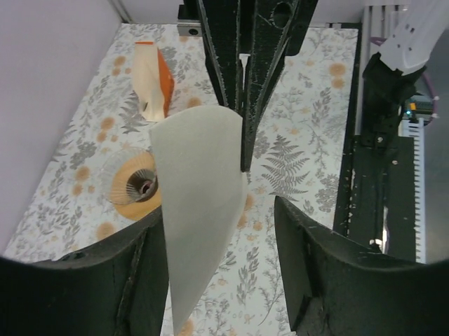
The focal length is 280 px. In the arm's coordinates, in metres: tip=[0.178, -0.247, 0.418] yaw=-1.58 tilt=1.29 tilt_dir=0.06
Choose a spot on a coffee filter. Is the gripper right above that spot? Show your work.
Coffee filter: at (200, 203)
Where the gripper would land: (224, 205)
Error right in the image ≈ -0.003 m
Error up in the image ≈ -0.009 m
Image right, in the arm's axes = (cos(yaw), sin(yaw)) = (cos(-1.58), sin(-1.58)) = (-0.009, -1.000)
Image up, in the arm's axes = (-sin(yaw), cos(yaw)) = (1.000, -0.009)
Move = error right * image right + error up * image up = -0.003 * (-0.009, -1.000) + (-0.009) * (1.000, -0.009) = (-0.009, 0.003) m
New position = tip + move = (0.178, -0.247) + (-0.009, 0.003) = (0.169, -0.244) m
Distance to move = sqrt((-0.009)^2 + 0.003^2) = 0.009 m
Lined up (within 0.02 m)? 0.009 < 0.02, so yes
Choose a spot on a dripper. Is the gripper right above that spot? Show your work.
Dripper: at (126, 199)
Where the gripper would land: (224, 205)
Error right in the image ≈ -0.231 m
Error up in the image ≈ 0.097 m
Image right, in the arm's axes = (cos(yaw), sin(yaw)) = (cos(-1.58), sin(-1.58)) = (-0.009, -1.000)
Image up, in the arm's axes = (-sin(yaw), cos(yaw)) = (1.000, -0.009)
Move = error right * image right + error up * image up = -0.231 * (-0.009, -1.000) + 0.097 * (1.000, -0.009) = (0.099, 0.230) m
New position = tip + move = (0.178, -0.247) + (0.099, 0.230) = (0.277, -0.017) m
Distance to move = sqrt(0.099^2 + 0.230^2) = 0.250 m
Lined up (within 0.02 m)? 0.250 >= 0.02, so no
